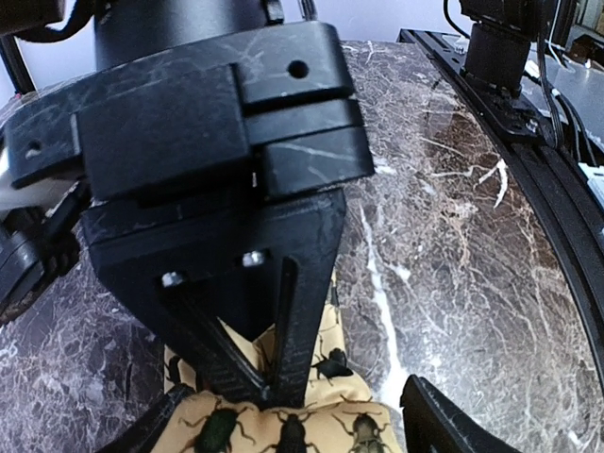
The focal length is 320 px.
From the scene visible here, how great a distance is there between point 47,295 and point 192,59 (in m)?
0.181

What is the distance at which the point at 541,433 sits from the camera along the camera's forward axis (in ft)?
0.298

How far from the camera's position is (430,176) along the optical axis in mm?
195

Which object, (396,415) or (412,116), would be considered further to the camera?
(412,116)

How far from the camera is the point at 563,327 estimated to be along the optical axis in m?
0.120

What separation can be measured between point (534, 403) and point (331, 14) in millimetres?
518

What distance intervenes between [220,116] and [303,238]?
0.038m

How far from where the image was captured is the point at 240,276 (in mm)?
112

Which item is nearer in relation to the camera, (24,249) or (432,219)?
(24,249)

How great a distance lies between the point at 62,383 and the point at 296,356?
12.3 centimetres

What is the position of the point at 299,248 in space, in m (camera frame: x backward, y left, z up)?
(-0.076, -0.001, -0.005)

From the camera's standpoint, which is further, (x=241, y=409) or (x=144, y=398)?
(x=144, y=398)

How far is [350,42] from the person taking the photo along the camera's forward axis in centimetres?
37.1

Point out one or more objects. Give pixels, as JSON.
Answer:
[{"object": "tan fabric", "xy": [293, 427]}]

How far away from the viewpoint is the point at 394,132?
0.229 meters

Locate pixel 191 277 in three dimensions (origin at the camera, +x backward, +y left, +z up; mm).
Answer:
(-75, 25, -12)

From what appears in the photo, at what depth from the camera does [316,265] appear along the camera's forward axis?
79 mm

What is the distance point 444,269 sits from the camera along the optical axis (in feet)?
0.494
